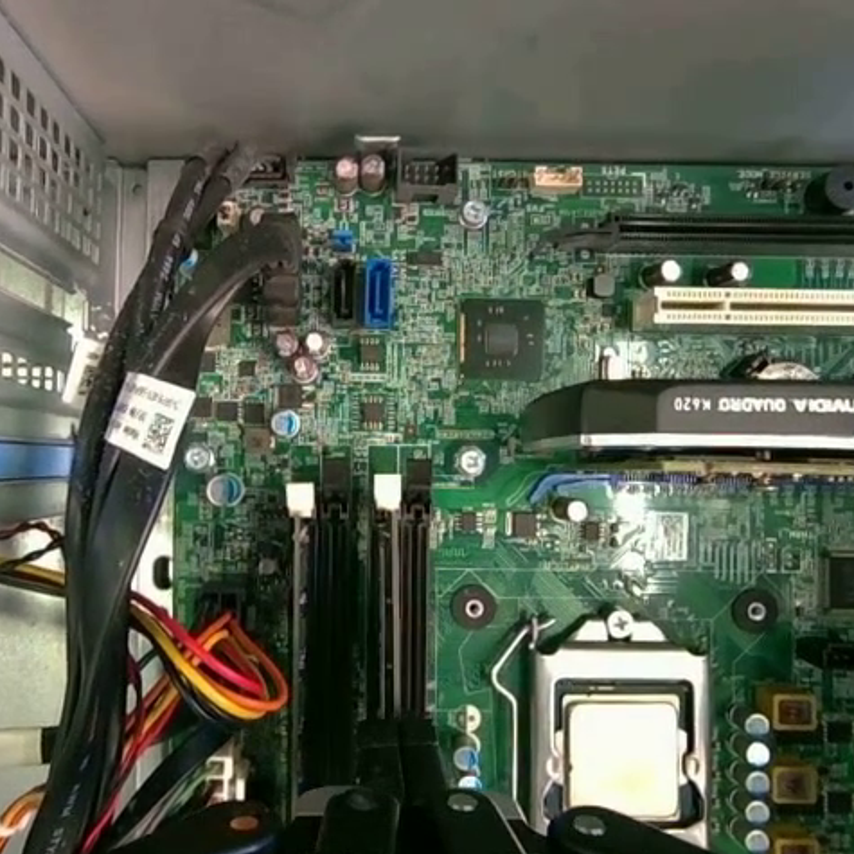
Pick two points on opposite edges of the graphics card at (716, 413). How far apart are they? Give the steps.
Actual size ≈ 1.1 cm
Edge pixels: (716, 382), (716, 448)
Size in pixels = 448 - 382 = 66 px
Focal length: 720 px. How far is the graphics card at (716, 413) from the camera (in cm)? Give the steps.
Depth = focal length * actual size / size in pixels = 720 * 1.1 / 66 = 12.0 cm
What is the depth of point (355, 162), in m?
0.18
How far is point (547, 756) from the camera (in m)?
0.18
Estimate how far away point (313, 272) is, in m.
0.19
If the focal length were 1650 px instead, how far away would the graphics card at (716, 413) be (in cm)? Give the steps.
Depth = focal length * actual size / size in pixels = 1650 * 1.1 / 66 = 27.5 cm
